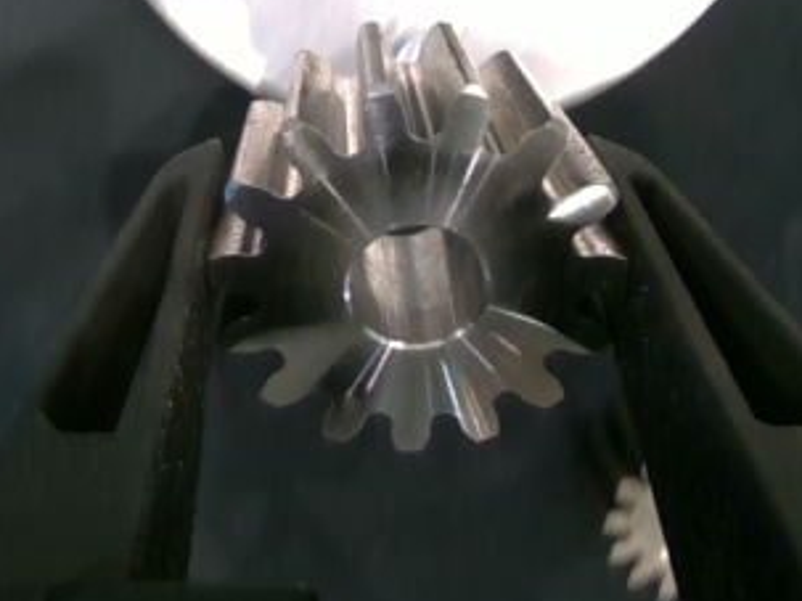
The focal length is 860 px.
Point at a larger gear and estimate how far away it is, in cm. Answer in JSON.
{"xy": [419, 189], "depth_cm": 10.0}
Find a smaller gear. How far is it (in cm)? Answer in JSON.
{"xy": [631, 522], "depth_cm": 18.2}
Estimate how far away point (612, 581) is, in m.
0.22
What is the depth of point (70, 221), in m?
0.19
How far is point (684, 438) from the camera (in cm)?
8.6
